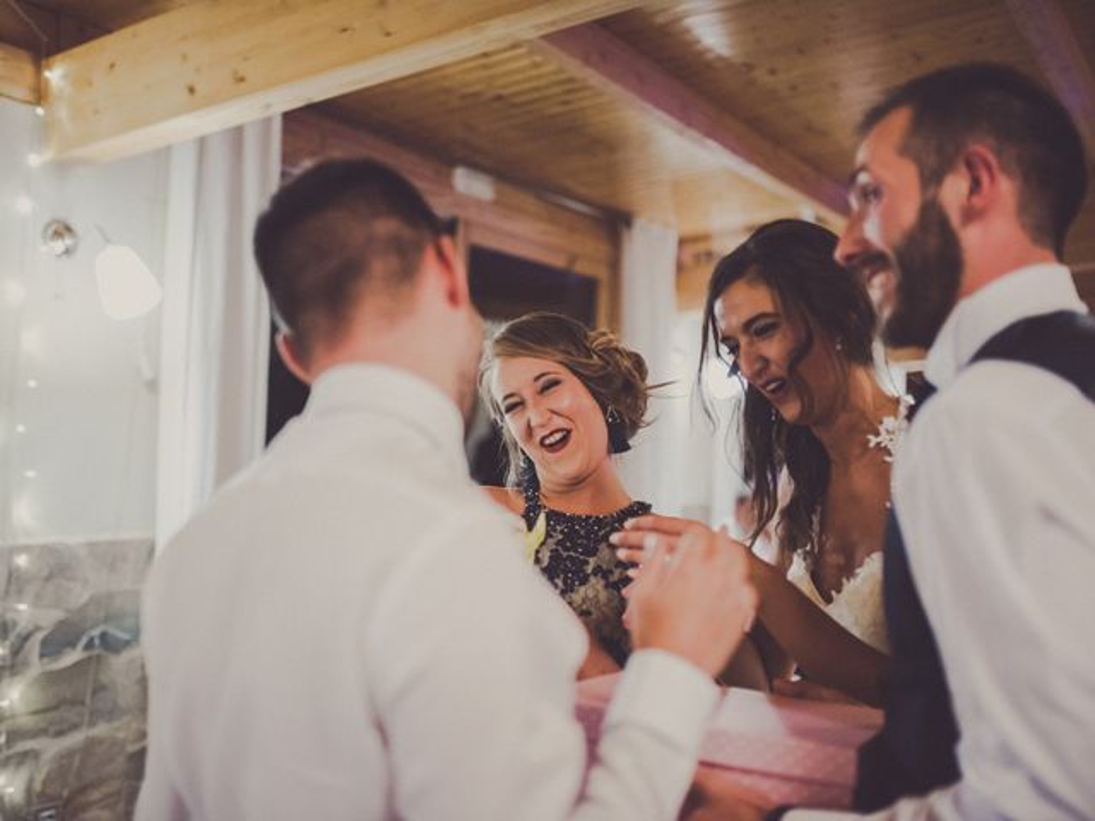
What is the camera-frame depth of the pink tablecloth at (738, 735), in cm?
123.6
